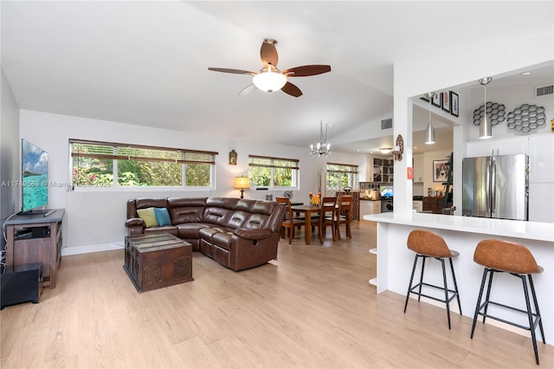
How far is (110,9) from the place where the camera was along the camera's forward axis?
8.48 feet

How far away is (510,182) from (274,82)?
13.8ft

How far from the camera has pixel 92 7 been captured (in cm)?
253

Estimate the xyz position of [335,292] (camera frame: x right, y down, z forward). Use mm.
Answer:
(677, 1249, 3061)

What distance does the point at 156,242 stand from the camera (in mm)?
3557

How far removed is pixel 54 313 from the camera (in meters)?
2.53

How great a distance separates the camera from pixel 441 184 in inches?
328

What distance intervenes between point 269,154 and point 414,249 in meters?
5.26

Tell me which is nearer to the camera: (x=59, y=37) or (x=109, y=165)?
(x=59, y=37)

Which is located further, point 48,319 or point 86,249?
point 86,249

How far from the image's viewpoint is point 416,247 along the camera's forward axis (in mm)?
2559

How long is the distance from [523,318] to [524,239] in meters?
0.66

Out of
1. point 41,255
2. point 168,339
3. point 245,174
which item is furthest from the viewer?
point 245,174

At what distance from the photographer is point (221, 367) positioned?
1.79m

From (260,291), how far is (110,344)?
149 centimetres

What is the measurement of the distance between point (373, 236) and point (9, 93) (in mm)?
6863

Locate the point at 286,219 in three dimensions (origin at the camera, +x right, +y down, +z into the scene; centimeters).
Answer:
(21, 80, 606)

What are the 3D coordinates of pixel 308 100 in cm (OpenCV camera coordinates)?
(62, -165, 522)

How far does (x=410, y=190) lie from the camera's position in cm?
329

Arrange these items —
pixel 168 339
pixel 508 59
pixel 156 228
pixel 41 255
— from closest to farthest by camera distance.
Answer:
pixel 168 339, pixel 508 59, pixel 41 255, pixel 156 228

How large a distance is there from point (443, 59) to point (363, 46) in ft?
2.99

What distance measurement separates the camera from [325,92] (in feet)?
16.2

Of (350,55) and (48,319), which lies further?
(350,55)
